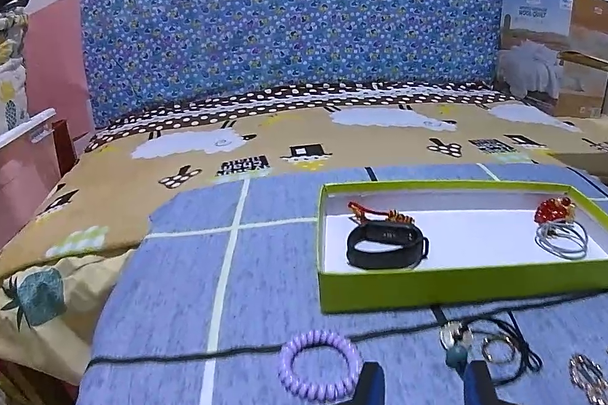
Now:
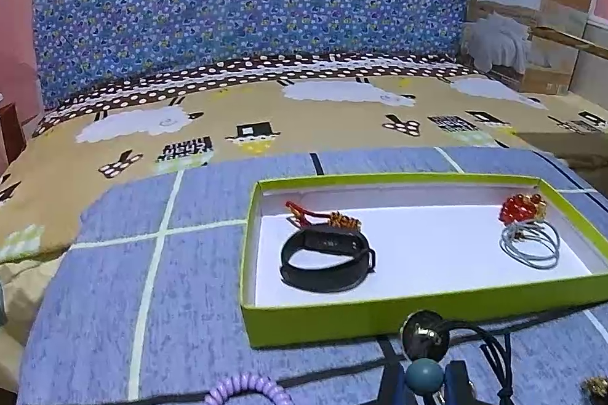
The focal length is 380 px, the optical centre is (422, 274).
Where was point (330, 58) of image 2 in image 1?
[373, 87]
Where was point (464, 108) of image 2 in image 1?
[502, 131]
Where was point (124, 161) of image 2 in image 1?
[183, 174]
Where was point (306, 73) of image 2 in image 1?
[351, 100]
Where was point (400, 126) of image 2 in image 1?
[444, 148]
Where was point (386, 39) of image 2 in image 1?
[426, 67]
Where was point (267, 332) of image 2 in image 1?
[338, 299]
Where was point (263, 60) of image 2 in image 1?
[309, 87]
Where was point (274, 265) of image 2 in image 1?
[340, 251]
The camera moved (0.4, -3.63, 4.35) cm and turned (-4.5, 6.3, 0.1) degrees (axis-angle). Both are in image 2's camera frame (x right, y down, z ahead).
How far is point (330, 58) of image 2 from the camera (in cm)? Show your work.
Match in image 1: (373, 87)
Lens distortion: too large to triangulate
Depth ≈ 116.6 cm
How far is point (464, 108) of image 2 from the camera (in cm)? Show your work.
Match in image 1: (502, 131)
Lens distortion: too large to triangulate
Depth ≈ 91.6 cm
